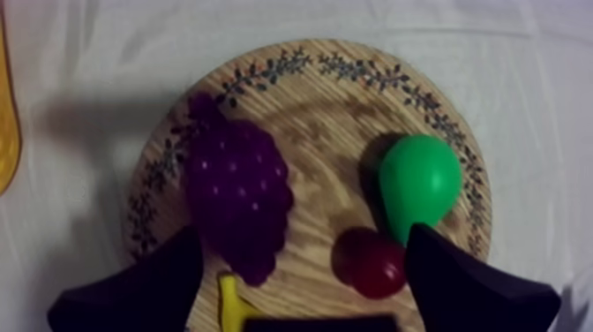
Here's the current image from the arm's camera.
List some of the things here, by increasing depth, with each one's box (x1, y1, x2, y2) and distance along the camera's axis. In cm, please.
1. yellow plastic object: [0, 16, 20, 194], 19.1 cm
2. purple toy grapes: [185, 94, 294, 285], 20.6 cm
3. green toy pear: [379, 134, 462, 245], 22.9 cm
4. yellow plastic object: [219, 274, 263, 332], 23.6 cm
5. red toy cherry: [349, 233, 407, 299], 23.8 cm
6. round wooden plate: [124, 40, 491, 332], 27.1 cm

